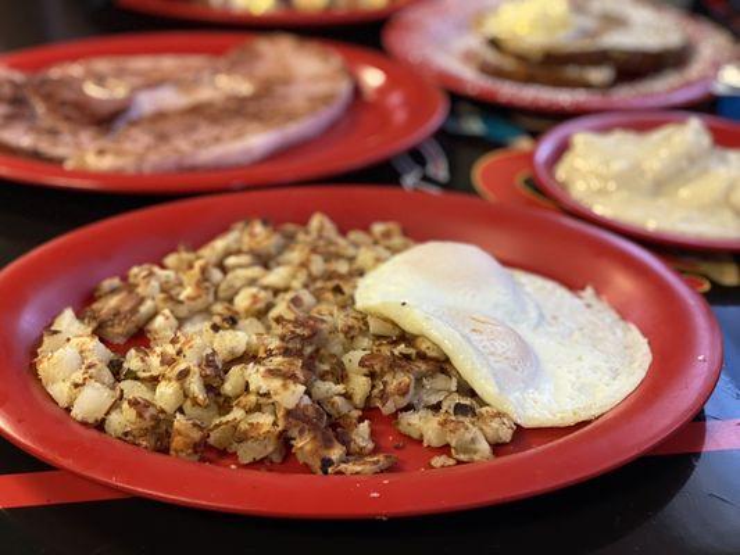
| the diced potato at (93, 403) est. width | 0.014 m |
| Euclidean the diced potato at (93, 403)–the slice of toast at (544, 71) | 0.529 m |
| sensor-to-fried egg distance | 0.627 m |
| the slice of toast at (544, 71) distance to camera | 1.011 m |
